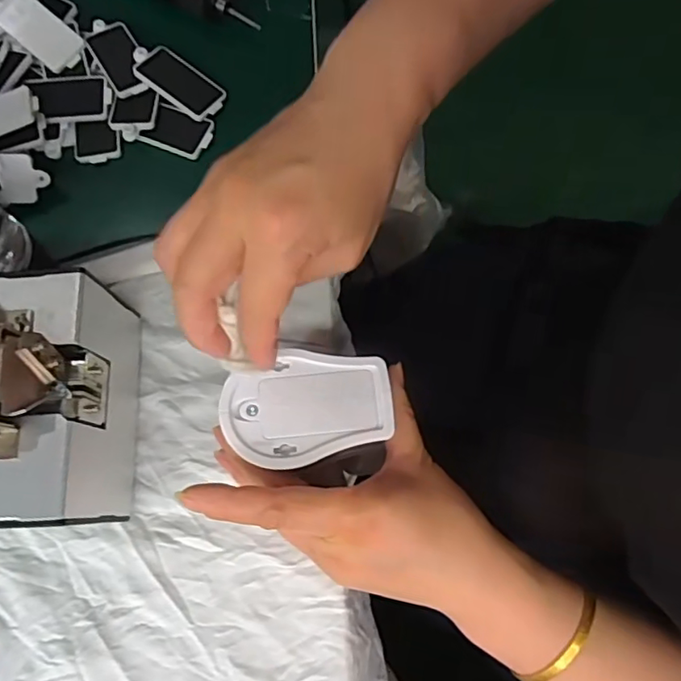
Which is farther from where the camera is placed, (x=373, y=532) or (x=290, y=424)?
(x=290, y=424)

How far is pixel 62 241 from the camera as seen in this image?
0.391m

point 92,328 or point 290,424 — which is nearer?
point 290,424

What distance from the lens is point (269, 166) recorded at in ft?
0.747

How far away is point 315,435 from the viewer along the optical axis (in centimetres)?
28.9

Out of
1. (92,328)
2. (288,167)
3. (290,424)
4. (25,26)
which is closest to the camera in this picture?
(288,167)

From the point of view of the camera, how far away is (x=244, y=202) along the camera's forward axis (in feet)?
0.732

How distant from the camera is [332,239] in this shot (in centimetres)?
23.8

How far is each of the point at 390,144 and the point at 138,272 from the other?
0.202 m

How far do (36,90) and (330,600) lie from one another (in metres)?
0.384

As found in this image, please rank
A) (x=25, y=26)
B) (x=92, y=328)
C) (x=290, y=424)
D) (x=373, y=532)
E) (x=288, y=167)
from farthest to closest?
(x=25, y=26) → (x=92, y=328) → (x=290, y=424) → (x=373, y=532) → (x=288, y=167)

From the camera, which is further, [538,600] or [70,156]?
[70,156]

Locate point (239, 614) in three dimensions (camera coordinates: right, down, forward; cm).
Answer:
(-5.7, 15.3, 30.9)

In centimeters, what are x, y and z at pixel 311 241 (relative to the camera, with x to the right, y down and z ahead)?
(-1.2, -4.0, 22.9)

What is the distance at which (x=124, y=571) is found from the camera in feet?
1.036

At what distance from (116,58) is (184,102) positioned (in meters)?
0.059

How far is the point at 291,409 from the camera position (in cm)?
29.2

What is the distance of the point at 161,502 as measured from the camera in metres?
0.327

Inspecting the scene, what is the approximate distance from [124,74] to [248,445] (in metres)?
0.284

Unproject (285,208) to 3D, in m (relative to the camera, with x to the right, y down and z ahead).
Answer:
(-0.022, -0.052, 0.221)

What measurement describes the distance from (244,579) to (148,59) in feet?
1.158

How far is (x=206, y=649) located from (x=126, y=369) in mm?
168

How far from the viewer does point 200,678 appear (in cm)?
30.1
